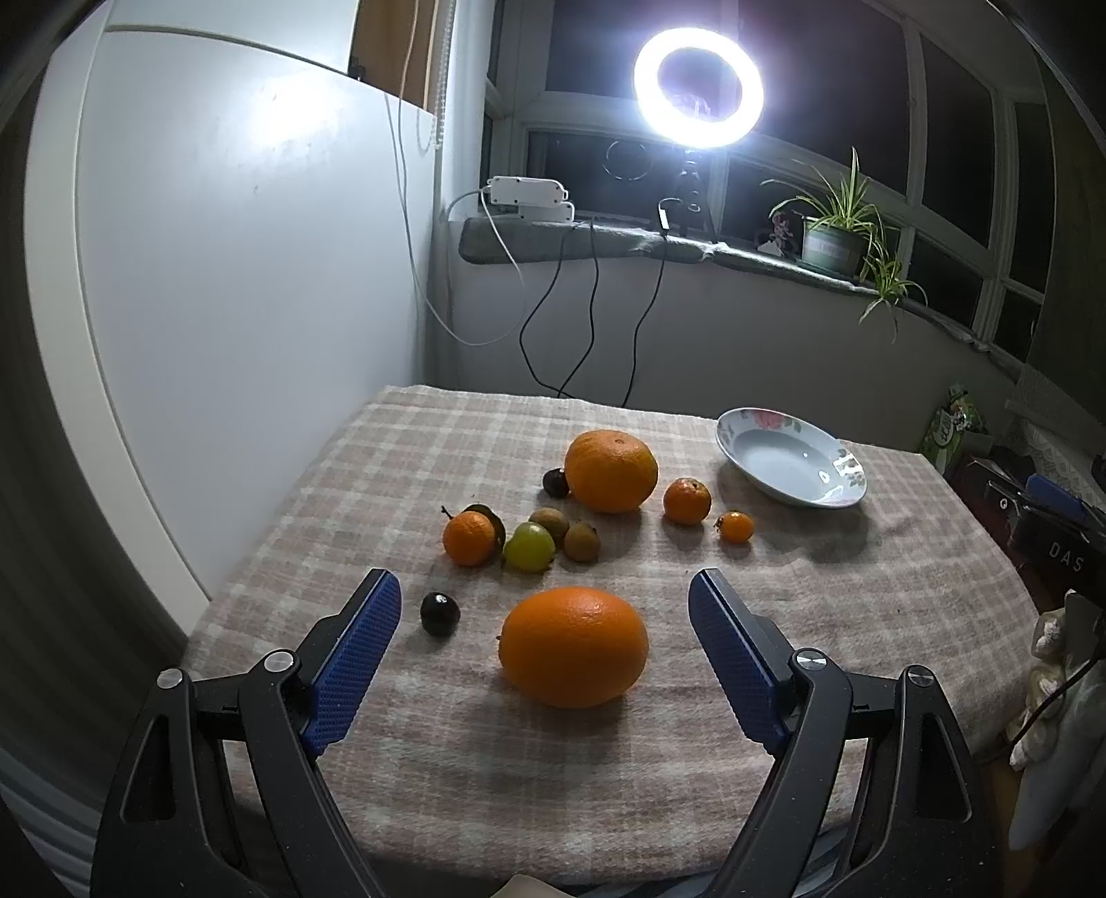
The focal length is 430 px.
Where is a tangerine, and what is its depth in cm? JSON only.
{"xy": [686, 501], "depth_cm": 32.3}
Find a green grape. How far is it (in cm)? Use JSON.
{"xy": [529, 546], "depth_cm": 27.9}
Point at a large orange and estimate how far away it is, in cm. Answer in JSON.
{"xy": [574, 646], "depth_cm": 18.5}
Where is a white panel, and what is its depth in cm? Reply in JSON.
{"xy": [208, 311], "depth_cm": 21.6}
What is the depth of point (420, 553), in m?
0.290
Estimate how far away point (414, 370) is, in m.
0.664
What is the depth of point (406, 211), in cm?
51.5
